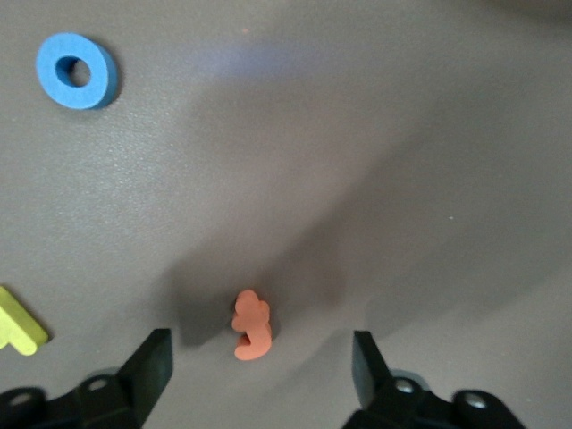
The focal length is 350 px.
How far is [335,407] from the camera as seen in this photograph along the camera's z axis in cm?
17.3

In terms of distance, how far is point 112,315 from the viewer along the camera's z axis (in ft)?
0.507

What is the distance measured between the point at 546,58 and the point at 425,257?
9.1cm

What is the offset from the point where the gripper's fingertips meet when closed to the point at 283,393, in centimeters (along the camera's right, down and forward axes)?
(0.9, 2.8, 0.5)

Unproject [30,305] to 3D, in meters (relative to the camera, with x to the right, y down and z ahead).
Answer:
(-0.114, 0.040, 0.152)

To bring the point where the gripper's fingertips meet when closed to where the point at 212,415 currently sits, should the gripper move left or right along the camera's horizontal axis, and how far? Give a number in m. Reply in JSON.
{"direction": "left", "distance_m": 0.027}

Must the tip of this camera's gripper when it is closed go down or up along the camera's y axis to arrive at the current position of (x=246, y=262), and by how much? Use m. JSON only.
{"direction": "up", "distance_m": 0.040}

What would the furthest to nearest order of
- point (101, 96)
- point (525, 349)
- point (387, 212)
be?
point (525, 349) > point (387, 212) > point (101, 96)

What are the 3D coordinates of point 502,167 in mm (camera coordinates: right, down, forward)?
(90, -20, 144)

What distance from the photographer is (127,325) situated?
15.6 centimetres

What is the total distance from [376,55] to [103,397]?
5.84 inches

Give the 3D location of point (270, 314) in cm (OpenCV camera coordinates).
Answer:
(-0.8, 4.5, 15.7)

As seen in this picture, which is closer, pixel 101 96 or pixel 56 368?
pixel 101 96

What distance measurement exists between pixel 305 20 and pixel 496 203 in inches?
4.28

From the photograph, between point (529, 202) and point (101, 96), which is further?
point (529, 202)

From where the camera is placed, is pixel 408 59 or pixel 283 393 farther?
pixel 283 393

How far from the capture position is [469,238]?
0.496 feet

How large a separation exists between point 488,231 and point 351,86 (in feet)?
0.286

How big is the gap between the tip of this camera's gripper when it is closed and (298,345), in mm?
16

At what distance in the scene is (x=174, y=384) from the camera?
0.543 ft

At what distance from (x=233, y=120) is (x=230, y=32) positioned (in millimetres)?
31

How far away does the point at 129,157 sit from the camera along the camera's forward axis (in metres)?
0.137

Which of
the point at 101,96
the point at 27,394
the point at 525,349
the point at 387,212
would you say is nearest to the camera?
the point at 27,394

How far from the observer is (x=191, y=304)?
0.508ft

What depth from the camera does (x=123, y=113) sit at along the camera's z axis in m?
0.133

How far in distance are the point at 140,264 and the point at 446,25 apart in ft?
0.509

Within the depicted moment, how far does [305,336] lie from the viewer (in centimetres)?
16.1
